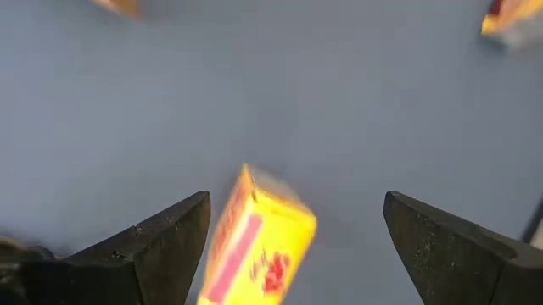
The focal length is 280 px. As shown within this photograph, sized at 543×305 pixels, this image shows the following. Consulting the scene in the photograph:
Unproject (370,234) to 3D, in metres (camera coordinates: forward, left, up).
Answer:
(0.300, -0.105, -0.087)

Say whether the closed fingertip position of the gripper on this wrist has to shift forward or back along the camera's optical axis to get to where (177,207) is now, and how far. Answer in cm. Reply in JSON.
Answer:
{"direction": "back", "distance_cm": 2.1}

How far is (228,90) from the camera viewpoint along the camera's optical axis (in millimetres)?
262

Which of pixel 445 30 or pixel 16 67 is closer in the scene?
pixel 16 67

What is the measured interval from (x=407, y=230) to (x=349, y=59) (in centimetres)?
22.4

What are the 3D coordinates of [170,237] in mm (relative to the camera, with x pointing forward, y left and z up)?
(74, 28, -22)

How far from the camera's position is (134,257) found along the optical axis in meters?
0.059

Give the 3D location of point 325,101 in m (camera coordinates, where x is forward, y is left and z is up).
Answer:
(0.277, -0.052, 0.054)

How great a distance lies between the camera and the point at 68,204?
25.3 cm

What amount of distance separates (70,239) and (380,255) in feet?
1.034

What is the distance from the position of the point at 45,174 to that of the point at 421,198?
1.238 feet

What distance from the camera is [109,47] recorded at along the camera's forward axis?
243mm

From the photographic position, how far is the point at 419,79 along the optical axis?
28.9 cm

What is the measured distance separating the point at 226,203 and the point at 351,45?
203 millimetres

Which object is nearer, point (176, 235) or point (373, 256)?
point (176, 235)

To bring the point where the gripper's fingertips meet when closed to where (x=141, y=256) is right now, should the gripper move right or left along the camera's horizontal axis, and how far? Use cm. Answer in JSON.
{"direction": "left", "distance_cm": 4.0}

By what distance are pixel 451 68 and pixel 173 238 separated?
33.0 cm

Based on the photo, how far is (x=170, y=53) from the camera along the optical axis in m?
0.251

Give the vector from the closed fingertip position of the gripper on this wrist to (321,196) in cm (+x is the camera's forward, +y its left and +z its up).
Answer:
(17.7, -4.0, -2.5)

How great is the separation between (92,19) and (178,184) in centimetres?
16.5

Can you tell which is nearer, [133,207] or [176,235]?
[176,235]

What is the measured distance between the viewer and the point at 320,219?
289mm

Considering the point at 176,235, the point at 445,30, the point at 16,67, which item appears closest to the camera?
the point at 176,235

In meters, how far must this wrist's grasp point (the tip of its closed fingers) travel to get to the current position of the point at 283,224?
0.044

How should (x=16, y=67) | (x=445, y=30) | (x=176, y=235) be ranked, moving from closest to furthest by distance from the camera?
1. (x=176, y=235)
2. (x=16, y=67)
3. (x=445, y=30)

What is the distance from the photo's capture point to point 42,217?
0.822ft

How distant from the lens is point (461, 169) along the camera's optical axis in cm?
30.7
